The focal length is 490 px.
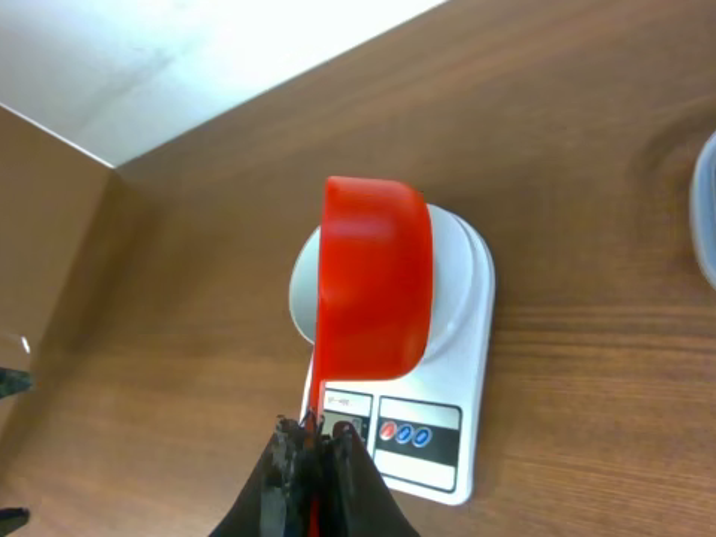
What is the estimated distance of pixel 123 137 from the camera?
934 mm

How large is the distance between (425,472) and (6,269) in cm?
88.8

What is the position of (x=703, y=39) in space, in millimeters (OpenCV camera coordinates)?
(247, -164, 362)

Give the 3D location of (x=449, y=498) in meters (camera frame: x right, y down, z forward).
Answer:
(0.059, 0.149, 0.317)

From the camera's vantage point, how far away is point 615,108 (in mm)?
381

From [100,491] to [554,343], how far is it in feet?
1.82

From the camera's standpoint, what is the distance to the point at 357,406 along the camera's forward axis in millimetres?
380

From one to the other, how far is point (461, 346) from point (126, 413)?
475 millimetres

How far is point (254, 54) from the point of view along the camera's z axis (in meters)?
0.68

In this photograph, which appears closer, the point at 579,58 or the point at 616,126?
the point at 616,126

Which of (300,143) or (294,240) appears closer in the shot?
(294,240)

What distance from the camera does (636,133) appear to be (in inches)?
14.27

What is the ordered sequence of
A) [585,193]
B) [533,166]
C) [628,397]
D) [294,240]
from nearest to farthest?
[628,397]
[585,193]
[533,166]
[294,240]

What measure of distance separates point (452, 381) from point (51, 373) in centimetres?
76.0

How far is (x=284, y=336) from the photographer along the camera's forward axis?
1.615 ft

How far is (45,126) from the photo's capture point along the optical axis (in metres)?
0.93

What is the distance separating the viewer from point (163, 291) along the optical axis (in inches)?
26.70

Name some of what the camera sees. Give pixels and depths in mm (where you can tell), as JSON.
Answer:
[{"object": "scoop", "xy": [372, 276]}, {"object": "scale", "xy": [425, 437], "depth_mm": 339}]
